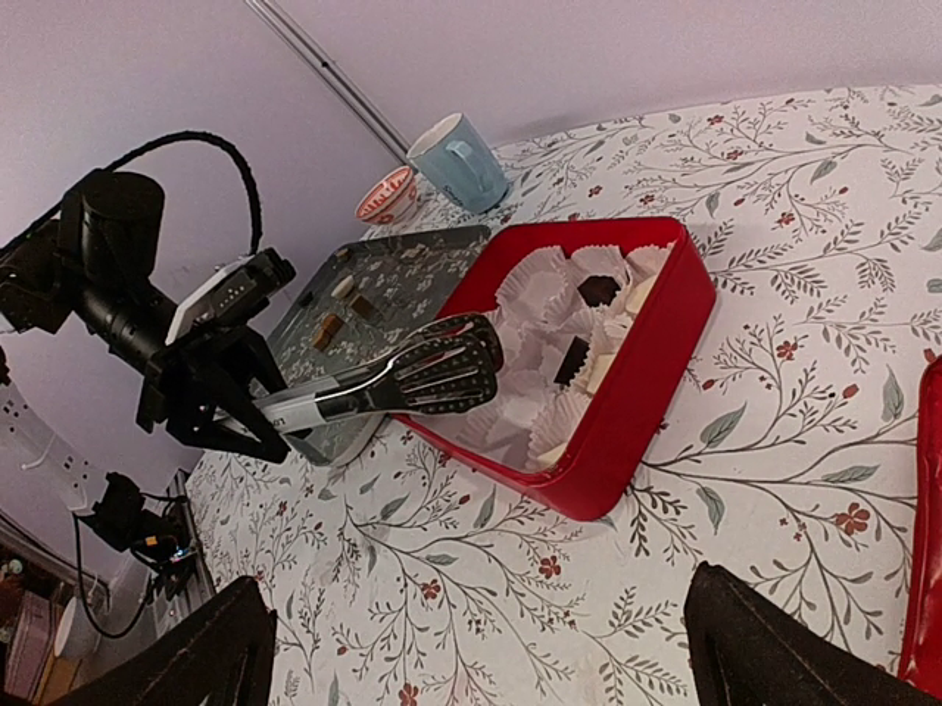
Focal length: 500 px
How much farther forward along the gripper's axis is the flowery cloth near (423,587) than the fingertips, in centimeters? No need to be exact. I'd say 15 centimeters.
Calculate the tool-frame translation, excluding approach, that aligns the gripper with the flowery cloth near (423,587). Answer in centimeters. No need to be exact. Go 3 centimeters left and 18 centimeters down.
